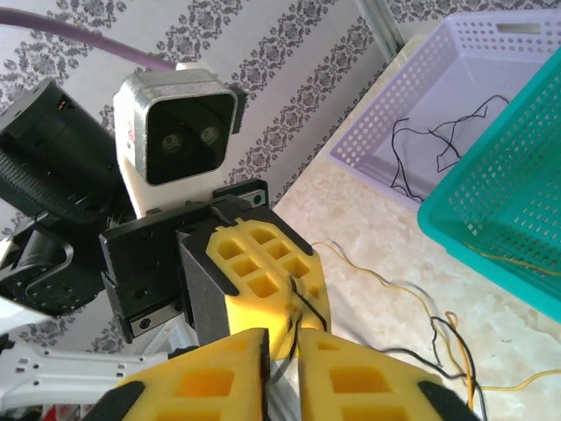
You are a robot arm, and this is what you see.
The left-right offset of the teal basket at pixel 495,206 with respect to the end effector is 278 millimeters to the right.
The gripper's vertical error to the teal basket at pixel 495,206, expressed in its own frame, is 111 millimeters down.
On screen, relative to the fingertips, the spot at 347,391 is lower.
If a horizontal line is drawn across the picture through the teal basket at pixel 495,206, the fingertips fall below it.
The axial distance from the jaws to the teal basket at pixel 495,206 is 332 millimeters.
